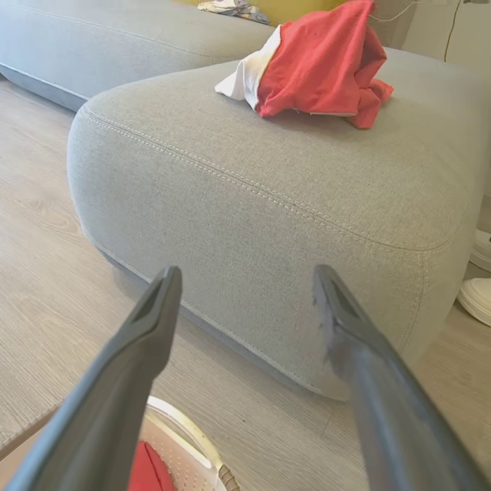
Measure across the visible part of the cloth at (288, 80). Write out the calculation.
Real size ≈ 20.1 cm
Endpoints: (226, 95), (385, 58)
Size in pixels = √((385 − 226)² + (95 − 58)²) = 163 px
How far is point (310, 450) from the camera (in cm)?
47.8
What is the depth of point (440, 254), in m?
0.33
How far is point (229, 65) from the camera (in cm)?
60.6
